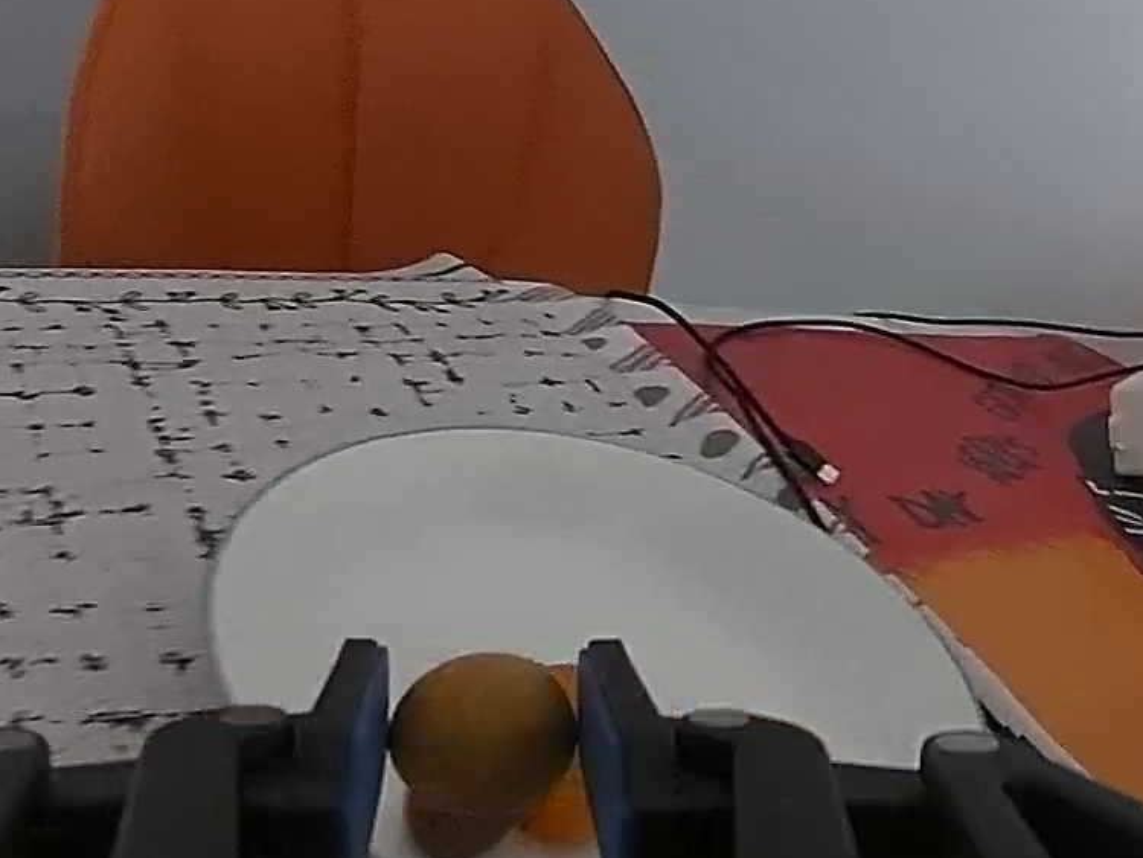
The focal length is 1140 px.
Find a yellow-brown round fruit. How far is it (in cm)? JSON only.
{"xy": [486, 724], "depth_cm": 13.2}
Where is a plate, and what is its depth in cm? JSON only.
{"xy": [436, 546], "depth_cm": 33.4}
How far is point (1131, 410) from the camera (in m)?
0.57
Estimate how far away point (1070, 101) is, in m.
0.85
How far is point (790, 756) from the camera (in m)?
0.10
